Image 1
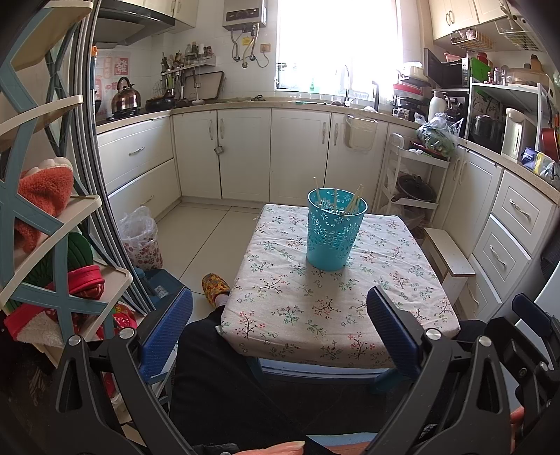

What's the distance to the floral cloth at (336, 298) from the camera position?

Along the camera's viewing axis, the floral cloth at (336, 298) is 41.8 cm out.

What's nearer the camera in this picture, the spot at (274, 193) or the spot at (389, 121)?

Of the spot at (389, 121) and the spot at (274, 193), the one nearer the lens is the spot at (389, 121).

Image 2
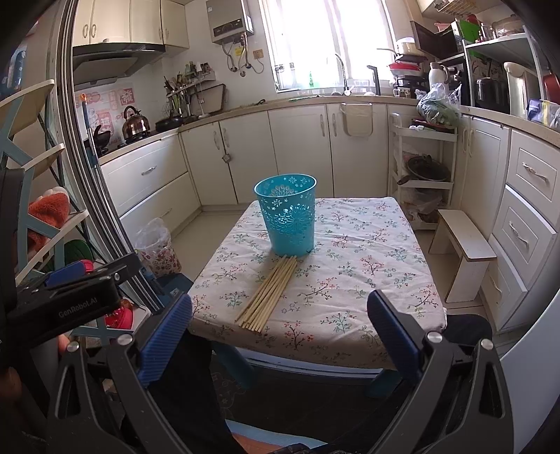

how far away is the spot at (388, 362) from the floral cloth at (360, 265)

The direct distance between the floral cloth at (360, 265) and the spot at (388, 362) works out to 21.0 cm.

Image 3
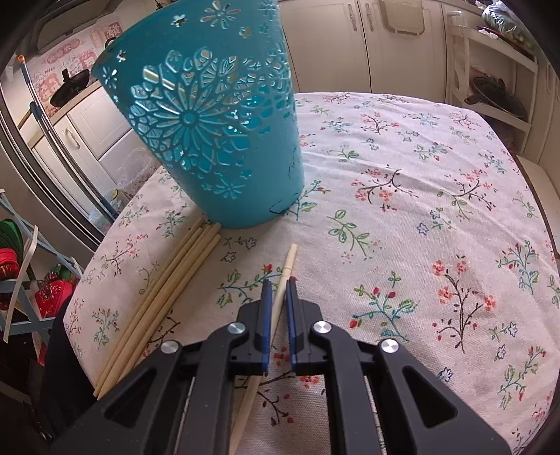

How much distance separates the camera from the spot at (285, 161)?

From the look of it, the spot at (285, 161) is 14.0 cm from the camera.

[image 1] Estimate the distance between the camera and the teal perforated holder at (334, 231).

The teal perforated holder at (334, 231) is at a depth of 41.9 cm.

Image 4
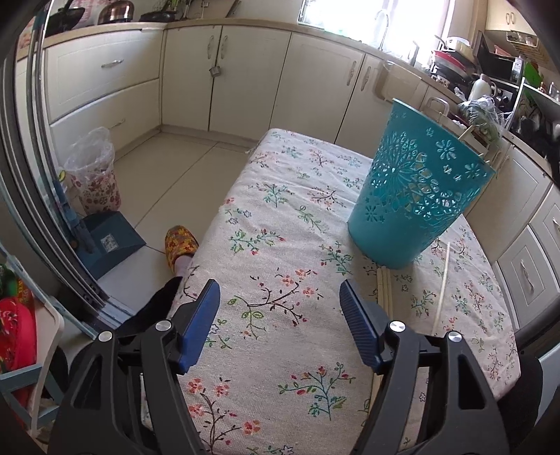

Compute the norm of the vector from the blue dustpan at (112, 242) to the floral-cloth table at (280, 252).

The blue dustpan at (112, 242) and the floral-cloth table at (280, 252) sit about 71.1 cm from each other.

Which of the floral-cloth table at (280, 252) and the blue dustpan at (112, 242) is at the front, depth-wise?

Between the floral-cloth table at (280, 252) and the blue dustpan at (112, 242), the one more in the foreground is the floral-cloth table.

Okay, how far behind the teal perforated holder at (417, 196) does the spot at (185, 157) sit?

The depth of the spot at (185, 157) exceeds that of the teal perforated holder at (417, 196) by 90.7 cm.

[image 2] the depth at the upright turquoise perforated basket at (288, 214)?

The distance between the lens and the upright turquoise perforated basket at (288, 214) is 41.3 cm.

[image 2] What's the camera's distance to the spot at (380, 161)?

Along the camera's viewing axis, the spot at (380, 161) is 118.9 cm out.

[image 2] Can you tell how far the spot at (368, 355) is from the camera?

The spot at (368, 355) is at a depth of 27.5 cm.

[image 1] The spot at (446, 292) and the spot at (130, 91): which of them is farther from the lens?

Looking at the spot at (446, 292) and the spot at (130, 91), the one further back is the spot at (130, 91).

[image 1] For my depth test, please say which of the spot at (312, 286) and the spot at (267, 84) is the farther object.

Given the spot at (312, 286) and the spot at (267, 84), the farther one from the lens is the spot at (267, 84).

